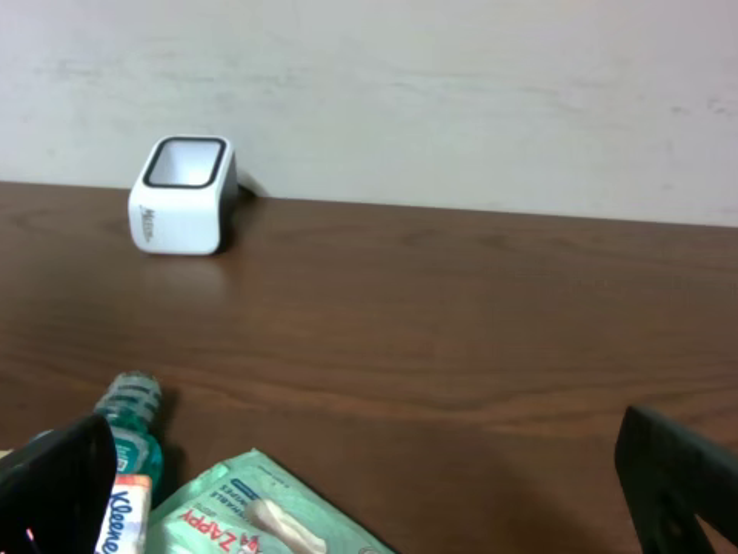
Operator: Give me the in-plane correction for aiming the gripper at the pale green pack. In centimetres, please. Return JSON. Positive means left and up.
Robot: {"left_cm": 6.9, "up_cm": -11.8}
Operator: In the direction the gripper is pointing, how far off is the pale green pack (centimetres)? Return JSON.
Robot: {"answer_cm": 8.0}
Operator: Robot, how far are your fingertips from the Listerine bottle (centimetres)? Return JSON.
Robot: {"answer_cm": 23.3}
